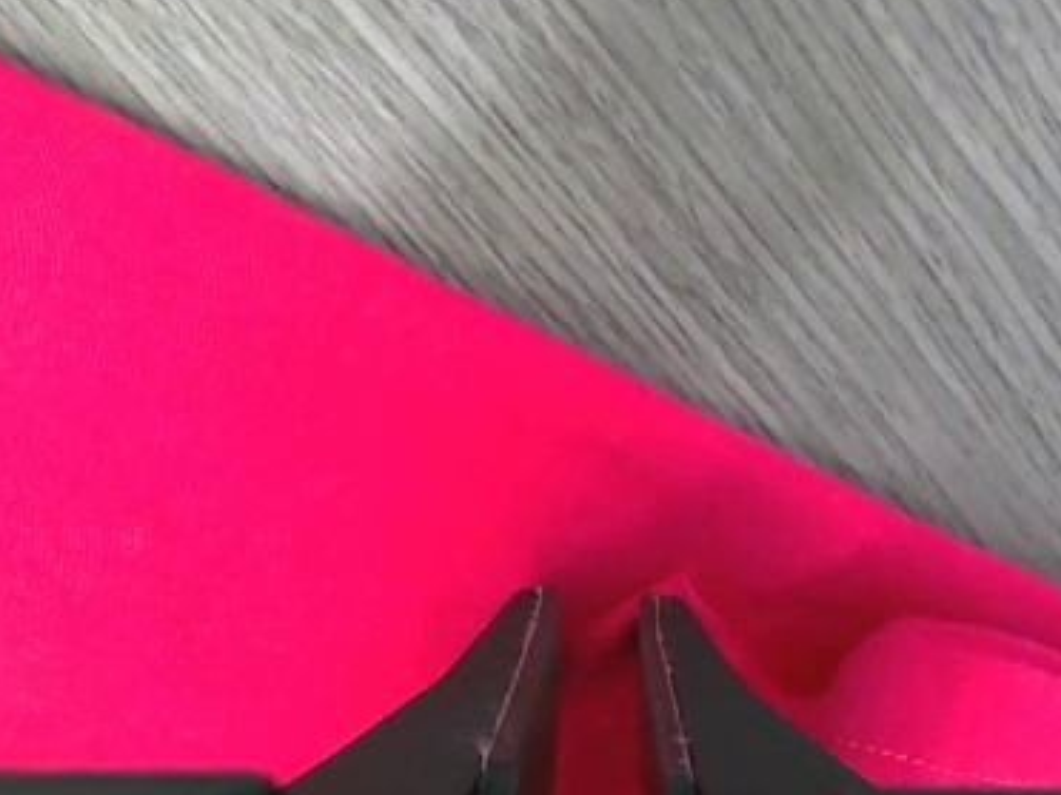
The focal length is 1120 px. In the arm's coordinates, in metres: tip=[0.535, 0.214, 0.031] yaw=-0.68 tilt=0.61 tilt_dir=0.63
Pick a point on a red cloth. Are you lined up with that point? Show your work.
Red cloth: pixel (101, 465)
Where the gripper would land if lowered straight down: (589, 603)
Offset right in the picture: about -0.061 m
Offset up in the picture: about 0.021 m
Picture right, in the arm's axes = (cos(yaw), sin(yaw)) = (cos(-0.68), sin(-0.68)) = (0.778, -0.629)
Picture up, in the arm's axes = (-sin(yaw), cos(yaw)) = (0.629, 0.778)
Move = offset right * picture right + offset up * picture up = -0.061 * (0.778, -0.629) + 0.021 * (0.629, 0.778) = (-0.034, 0.055) m
Target = tip + move = (0.535, 0.214) + (-0.034, 0.055) = (0.501, 0.269) m
Distance to move = sqrt((-0.034)^2 + 0.055^2) = 0.065 m
Lined up (within 0.02 m)? 0.065 >= 0.02, so no
